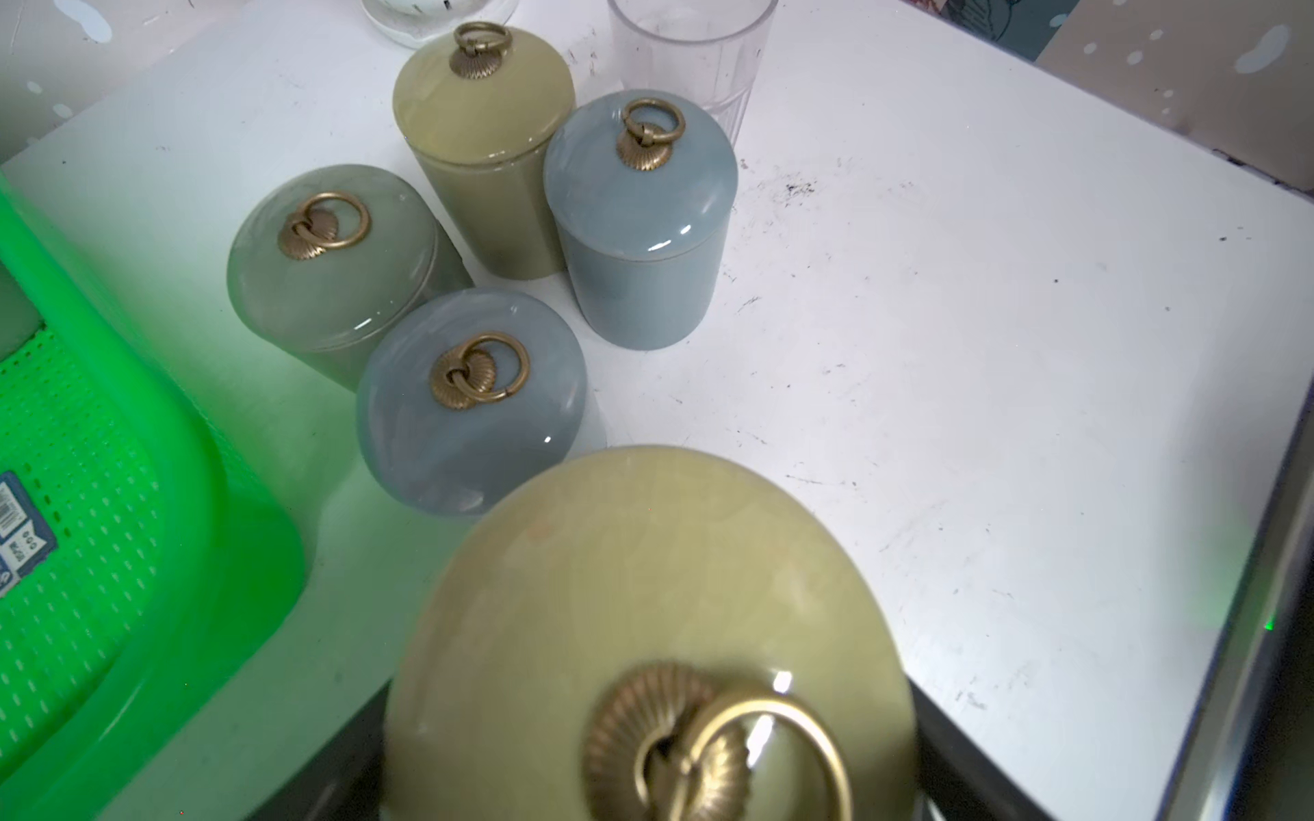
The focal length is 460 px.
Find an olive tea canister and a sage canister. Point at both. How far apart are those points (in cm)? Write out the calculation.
Olive tea canister: at (654, 605), depth ≈ 6.9 cm
Sage canister: at (330, 263), depth ≈ 16.7 cm
Gap in the image plane ≈ 13.8 cm
Depth gap = 16.7 − 6.9 = 9.8 cm
Distance = √(gap in the image plane² + depth gap²) = √(13.8² + 9.8²) = 16.9 cm
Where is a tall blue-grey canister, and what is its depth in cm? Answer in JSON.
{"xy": [640, 228], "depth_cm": 17.6}
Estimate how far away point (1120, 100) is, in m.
0.366
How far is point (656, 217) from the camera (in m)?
0.176
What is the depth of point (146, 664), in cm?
12.2
